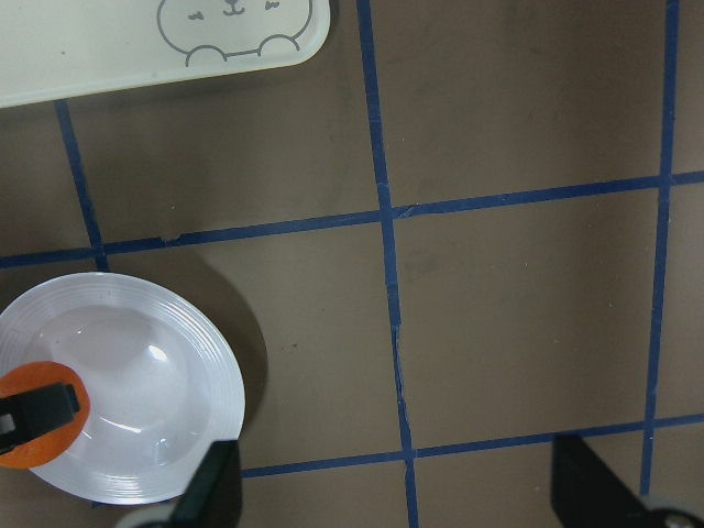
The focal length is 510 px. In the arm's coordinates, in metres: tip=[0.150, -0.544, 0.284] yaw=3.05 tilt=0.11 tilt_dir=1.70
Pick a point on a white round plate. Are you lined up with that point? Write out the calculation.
White round plate: pixel (157, 369)
Going straight down, the gripper lands at: (359, 257)
Gap right in the picture ~ -0.183 m
Gap up in the picture ~ -0.097 m
Picture right, in the arm's axes = (cos(yaw), sin(yaw)) = (cos(3.05), sin(3.05)) = (-0.996, 0.091)
Picture up, in the arm's axes = (-sin(yaw), cos(yaw)) = (-0.091, -0.996)
Move = gap right * picture right + gap up * picture up = -0.183 * (-0.996, 0.091) + (-0.097) * (-0.091, -0.996) = (0.191, 0.080) m
Goal = tip + move = (0.150, -0.544) + (0.191, 0.080) = (0.341, -0.464) m
Length of the move = sqrt(0.191**2 + 0.080**2) = 0.207 m
Lined up (within 0.02 m)? 0.207 >= 0.02, so no
